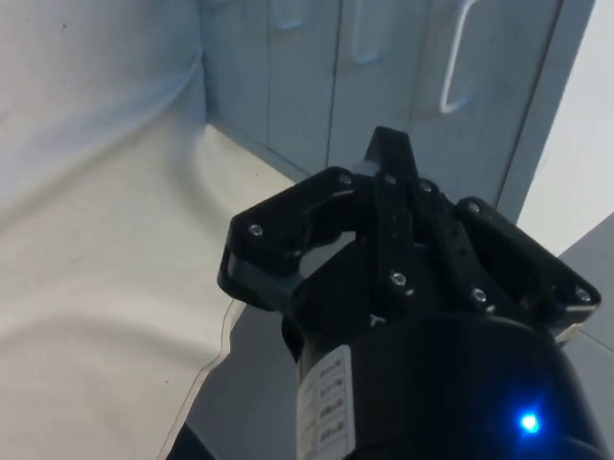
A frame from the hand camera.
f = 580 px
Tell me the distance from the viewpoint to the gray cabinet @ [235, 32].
508 millimetres.
